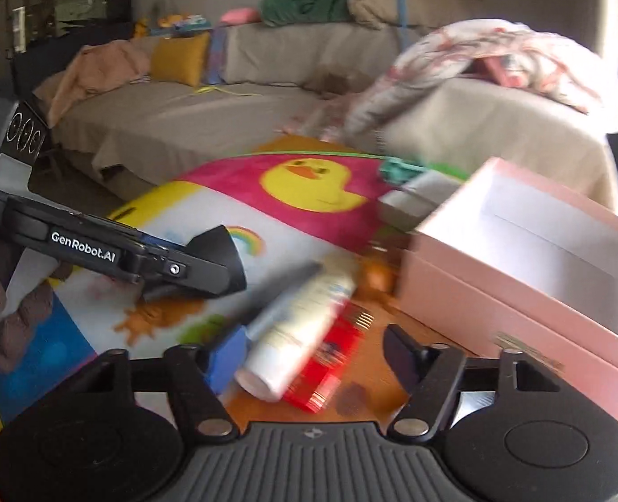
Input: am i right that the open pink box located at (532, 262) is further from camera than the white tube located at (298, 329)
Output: yes
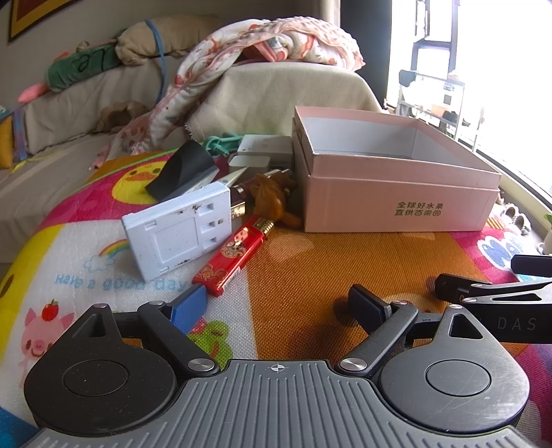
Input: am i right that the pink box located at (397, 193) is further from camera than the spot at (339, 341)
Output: yes
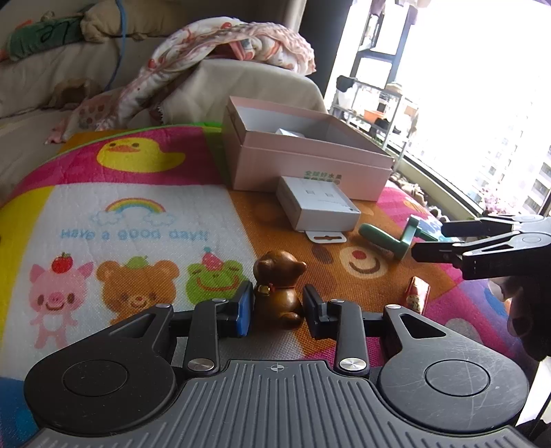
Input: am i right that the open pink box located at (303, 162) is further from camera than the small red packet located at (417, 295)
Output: yes
